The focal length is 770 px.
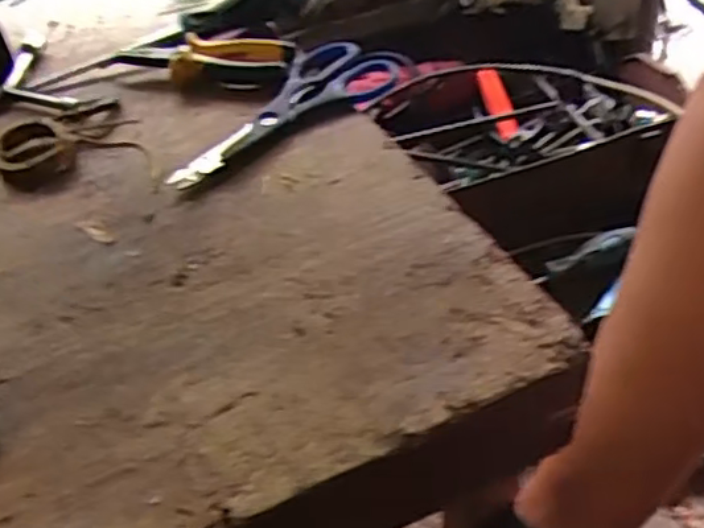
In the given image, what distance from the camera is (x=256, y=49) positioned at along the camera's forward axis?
2.030 ft

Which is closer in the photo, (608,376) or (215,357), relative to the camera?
(215,357)

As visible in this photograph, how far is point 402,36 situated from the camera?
3.326 feet

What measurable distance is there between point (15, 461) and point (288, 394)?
137mm

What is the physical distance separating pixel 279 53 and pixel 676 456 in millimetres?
411

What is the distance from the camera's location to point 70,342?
0.425 metres

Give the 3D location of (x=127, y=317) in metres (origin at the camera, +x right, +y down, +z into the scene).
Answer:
(-0.128, 0.031, 0.437)

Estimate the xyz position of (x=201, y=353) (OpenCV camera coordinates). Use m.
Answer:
(-0.081, 0.048, 0.413)

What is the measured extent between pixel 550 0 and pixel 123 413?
821mm

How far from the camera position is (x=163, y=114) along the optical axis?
1.912ft

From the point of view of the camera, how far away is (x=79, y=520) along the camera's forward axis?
345 millimetres

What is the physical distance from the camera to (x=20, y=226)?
50.4 cm

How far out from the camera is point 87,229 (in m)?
0.494

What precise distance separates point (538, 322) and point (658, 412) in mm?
124

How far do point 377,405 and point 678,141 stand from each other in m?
0.254

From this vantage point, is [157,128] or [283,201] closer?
[283,201]

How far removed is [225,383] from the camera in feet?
1.306

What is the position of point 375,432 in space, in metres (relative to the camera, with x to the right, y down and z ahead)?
(0.011, 0.081, 0.372)

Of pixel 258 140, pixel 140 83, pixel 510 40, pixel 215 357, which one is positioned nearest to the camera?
pixel 215 357

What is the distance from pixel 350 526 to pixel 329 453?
0.072m

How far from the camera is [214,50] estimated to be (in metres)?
0.617

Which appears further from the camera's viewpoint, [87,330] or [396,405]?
[87,330]

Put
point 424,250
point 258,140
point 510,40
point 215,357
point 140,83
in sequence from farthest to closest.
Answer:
point 510,40, point 140,83, point 258,140, point 424,250, point 215,357
